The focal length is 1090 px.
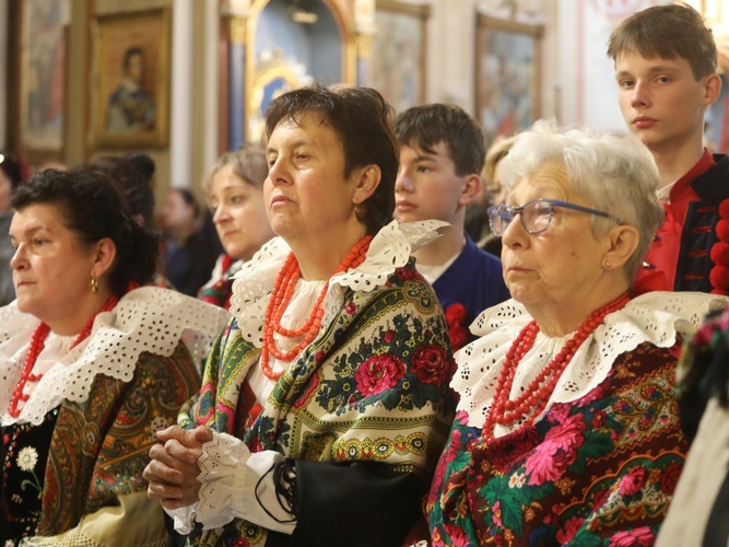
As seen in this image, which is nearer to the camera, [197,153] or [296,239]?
[296,239]

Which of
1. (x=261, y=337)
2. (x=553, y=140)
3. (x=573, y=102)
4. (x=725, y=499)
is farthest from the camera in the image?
(x=573, y=102)

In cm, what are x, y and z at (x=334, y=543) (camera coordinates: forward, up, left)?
(260, -64, 7)

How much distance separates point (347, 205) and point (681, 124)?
98 centimetres

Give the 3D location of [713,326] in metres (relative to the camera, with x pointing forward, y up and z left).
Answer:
(1.59, -0.08, -0.51)

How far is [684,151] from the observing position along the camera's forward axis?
3100 mm

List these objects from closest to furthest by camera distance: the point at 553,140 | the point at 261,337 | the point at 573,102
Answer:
the point at 553,140 < the point at 261,337 < the point at 573,102

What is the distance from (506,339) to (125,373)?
1.16 m

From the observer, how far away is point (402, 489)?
2599 mm

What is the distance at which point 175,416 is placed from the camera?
10.7 ft

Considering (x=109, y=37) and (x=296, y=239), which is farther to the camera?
(x=109, y=37)

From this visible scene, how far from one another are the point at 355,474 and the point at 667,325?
0.81 meters

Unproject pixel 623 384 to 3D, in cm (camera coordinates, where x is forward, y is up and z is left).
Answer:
(227, -23, -54)

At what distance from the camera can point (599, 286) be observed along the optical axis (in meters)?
2.48

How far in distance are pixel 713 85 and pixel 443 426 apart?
50.9 inches

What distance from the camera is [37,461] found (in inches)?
125

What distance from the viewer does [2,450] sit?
212cm

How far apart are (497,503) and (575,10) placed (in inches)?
535

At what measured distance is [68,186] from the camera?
3440mm

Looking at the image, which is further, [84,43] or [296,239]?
[84,43]

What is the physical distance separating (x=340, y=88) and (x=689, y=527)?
5.61 ft

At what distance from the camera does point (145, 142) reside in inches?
418

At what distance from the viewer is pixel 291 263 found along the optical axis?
3.05m
